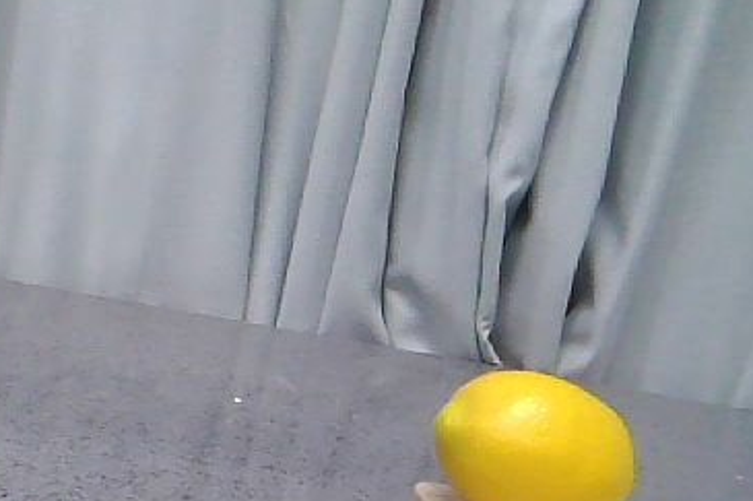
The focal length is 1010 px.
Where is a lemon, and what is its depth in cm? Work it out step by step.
Position in the image: (533, 448)
Opposite edges: (436, 450), (634, 450)
Apparent size = 634 − 436 = 198 px
Physical size ≈ 7.9 cm
Depth = focal length × physical size / apparent size = 1010 × 7.9 / 198 = 40.3 cm
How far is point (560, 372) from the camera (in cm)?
81.7
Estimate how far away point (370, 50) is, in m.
0.719
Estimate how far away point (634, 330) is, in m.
0.832
